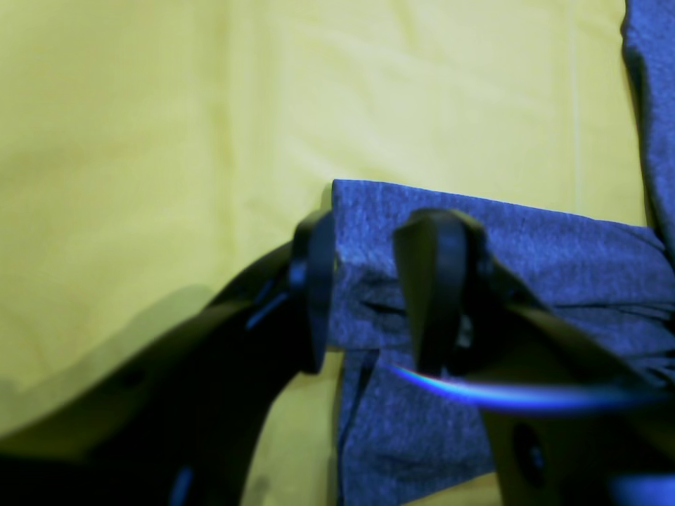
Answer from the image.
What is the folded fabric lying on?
The folded fabric is lying on a yellow surface.
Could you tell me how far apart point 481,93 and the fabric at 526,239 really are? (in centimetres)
10.2
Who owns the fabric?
Can't tell from the photo.
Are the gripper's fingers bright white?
No, the gripper's fingers are dark, close to black.
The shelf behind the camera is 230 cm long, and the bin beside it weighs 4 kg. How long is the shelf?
The shelf is 230 cm long.
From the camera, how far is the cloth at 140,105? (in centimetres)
19.0
